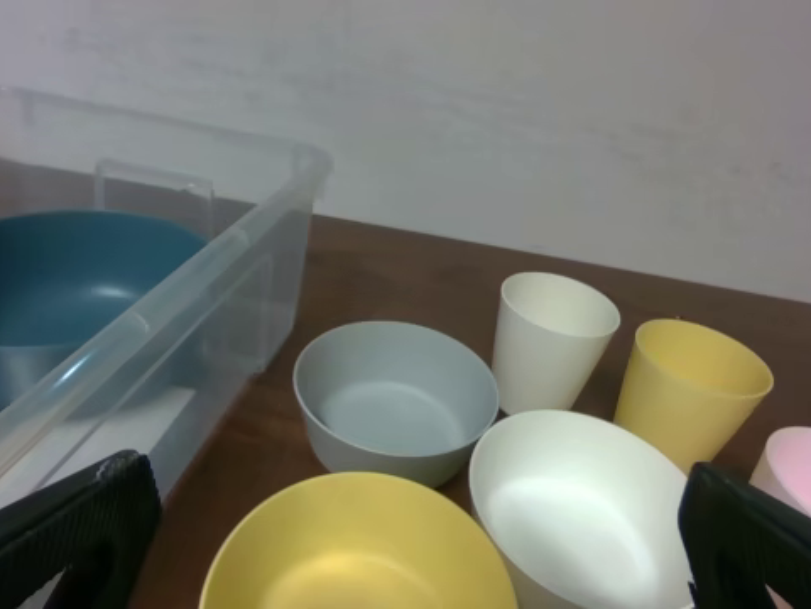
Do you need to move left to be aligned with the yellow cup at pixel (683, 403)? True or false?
False.
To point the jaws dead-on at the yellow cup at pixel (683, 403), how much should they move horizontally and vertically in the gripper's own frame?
148 millimetres right / 103 millimetres down.
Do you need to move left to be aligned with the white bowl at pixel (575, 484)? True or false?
False.
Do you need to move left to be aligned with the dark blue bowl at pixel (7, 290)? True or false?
True.
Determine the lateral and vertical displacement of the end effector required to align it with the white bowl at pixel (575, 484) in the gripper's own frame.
95 millimetres right / 158 millimetres down.
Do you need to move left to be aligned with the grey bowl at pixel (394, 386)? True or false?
True.
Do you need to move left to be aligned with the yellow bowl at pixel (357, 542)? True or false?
True.
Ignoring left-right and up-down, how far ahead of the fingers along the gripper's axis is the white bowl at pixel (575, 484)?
175 millimetres forward.
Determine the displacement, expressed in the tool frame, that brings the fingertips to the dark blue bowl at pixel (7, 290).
263 millimetres left / 68 millimetres down / 250 millimetres forward.
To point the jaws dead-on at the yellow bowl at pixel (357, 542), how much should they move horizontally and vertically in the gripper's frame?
26 millimetres left / 143 millimetres down.
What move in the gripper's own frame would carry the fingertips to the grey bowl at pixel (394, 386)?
13 millimetres left / 140 millimetres down / 250 millimetres forward.
